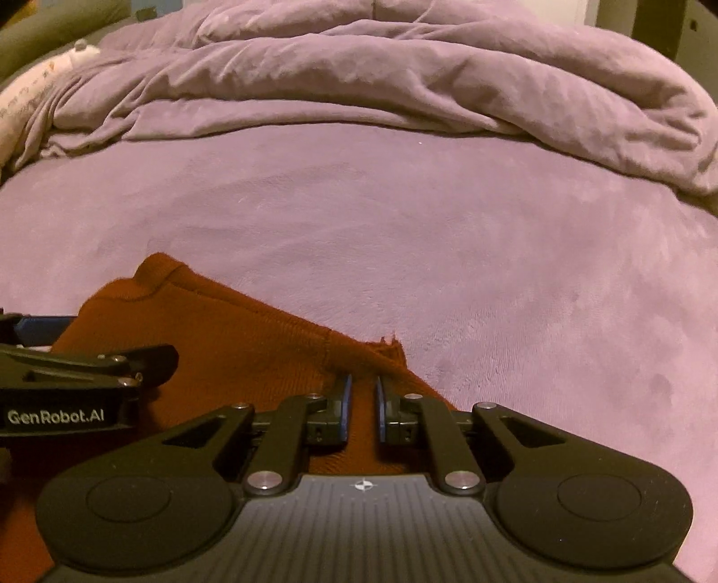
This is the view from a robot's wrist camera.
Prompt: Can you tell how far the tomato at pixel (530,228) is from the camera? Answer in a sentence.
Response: This image doesn't seem to have a tomato in it.

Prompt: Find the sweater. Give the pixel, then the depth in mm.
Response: (234,341), 129 mm

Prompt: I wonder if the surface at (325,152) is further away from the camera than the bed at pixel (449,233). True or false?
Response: True.

